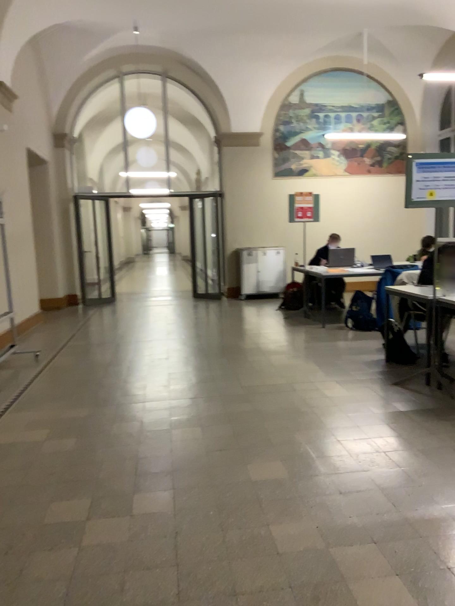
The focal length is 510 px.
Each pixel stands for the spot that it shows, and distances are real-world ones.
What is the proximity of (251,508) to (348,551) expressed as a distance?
0.49m

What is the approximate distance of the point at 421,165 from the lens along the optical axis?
3.79 m

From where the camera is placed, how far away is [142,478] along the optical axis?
2.65 metres

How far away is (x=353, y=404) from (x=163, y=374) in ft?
5.65

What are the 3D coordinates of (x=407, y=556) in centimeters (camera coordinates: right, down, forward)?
(70, 100, 195)

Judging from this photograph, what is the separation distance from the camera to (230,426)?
331 centimetres

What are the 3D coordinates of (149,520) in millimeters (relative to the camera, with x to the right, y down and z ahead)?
(-344, 1002, 2254)

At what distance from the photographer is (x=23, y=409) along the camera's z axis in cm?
375

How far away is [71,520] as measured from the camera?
2.29 meters

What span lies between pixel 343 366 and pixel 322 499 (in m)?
2.35

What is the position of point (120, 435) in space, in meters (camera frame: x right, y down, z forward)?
(-0.67, 0.89, 3.22)

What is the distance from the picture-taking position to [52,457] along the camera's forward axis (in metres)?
2.95

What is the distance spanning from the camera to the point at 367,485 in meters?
2.49

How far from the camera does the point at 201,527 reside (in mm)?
2178

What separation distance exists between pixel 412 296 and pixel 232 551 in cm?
294

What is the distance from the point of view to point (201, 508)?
2.33m

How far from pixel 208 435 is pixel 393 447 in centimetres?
110
